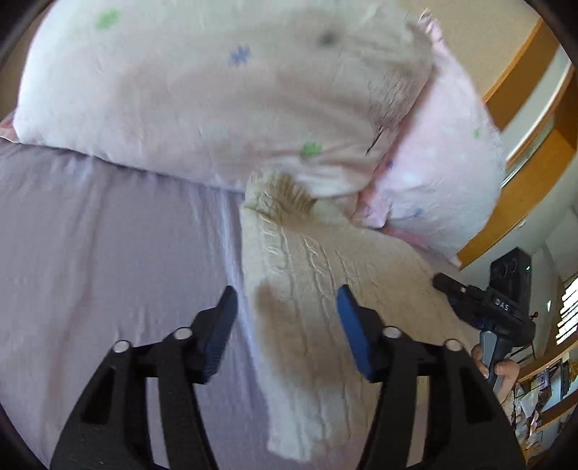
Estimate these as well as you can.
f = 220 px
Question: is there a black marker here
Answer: Nope

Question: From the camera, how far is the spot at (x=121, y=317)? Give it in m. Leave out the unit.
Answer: 0.111

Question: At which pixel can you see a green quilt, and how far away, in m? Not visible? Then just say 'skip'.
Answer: skip

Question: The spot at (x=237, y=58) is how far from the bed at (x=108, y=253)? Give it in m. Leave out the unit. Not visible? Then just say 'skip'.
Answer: 0.183

